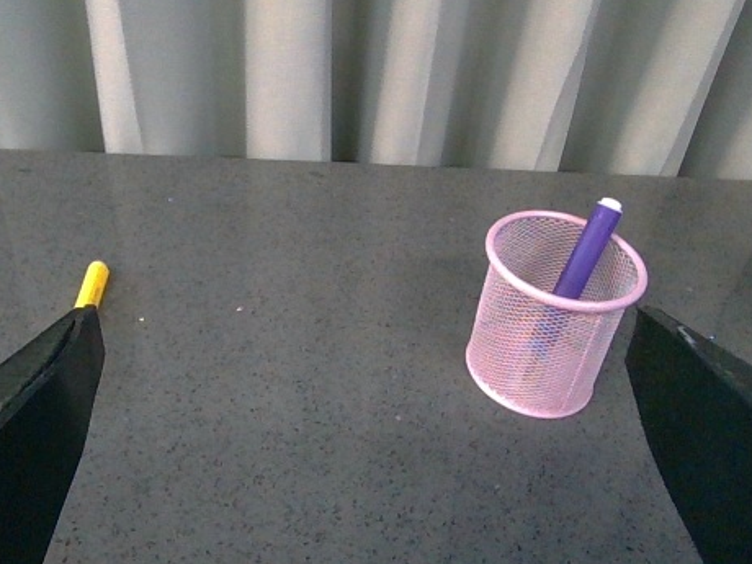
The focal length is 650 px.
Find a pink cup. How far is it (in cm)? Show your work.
Pixel: (537, 349)
Endpoints: (484, 282), (609, 345)
Size in pixels = sqrt((609 - 484)**2 + (345 - 282)**2) = 140 px
Real size ~ 7.6 cm
Distance = focal length * real size / size in pixels = 650 * 7.6 / 140 = 35.3 cm
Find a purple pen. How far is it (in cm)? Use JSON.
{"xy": [590, 244], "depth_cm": 38.6}
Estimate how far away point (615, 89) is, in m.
0.661
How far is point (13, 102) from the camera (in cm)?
63.9
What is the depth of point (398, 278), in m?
0.508
